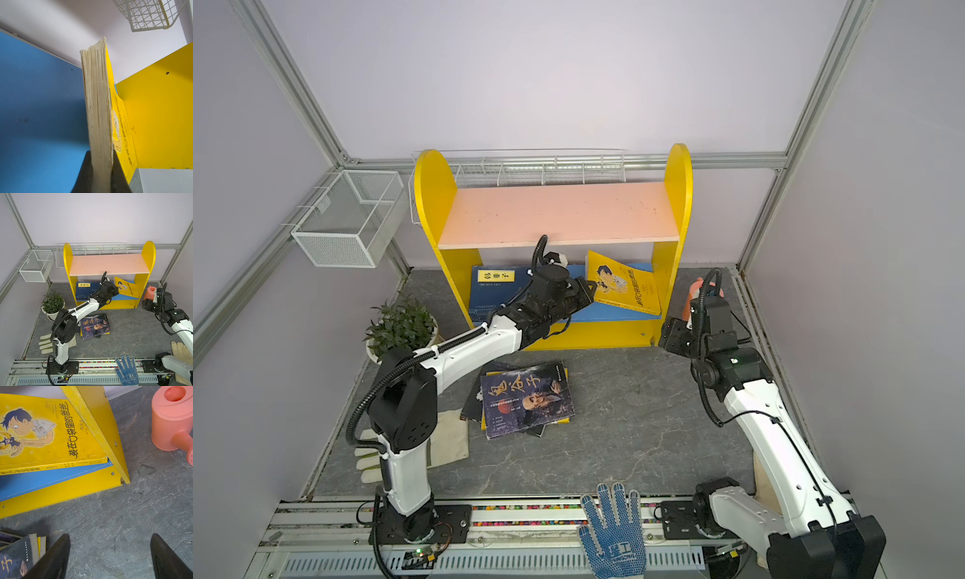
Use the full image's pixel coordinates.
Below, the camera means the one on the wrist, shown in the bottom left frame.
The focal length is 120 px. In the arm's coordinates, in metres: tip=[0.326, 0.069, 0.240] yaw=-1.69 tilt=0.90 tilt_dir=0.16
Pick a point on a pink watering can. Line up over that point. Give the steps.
Pink watering can: pixel (176, 416)
Where the gripper would land: (138, 529)
Gap right in the picture ≈ 0.100 m
Gap up in the picture ≈ 0.190 m
Picture right, in the arm's axes = (cos(yaw), sin(yaw)) = (cos(-1.69), sin(-1.69)) = (-0.119, -0.993)
Picture up, in the arm's axes = (-sin(yaw), cos(yaw)) = (0.993, -0.119)
Move = gap right · picture right + gap up · picture up = 0.100 · (-0.119, -0.993) + 0.190 · (0.993, -0.119) = (0.177, -0.122) m
Goal = tip + move = (0.326, 0.069) + (0.177, -0.122) = (0.503, -0.053) m
Distance to move = √(0.177² + (-0.122)²) = 0.215 m
Already lined up (within 0.02 m)? 0.215 ≥ 0.02, so no
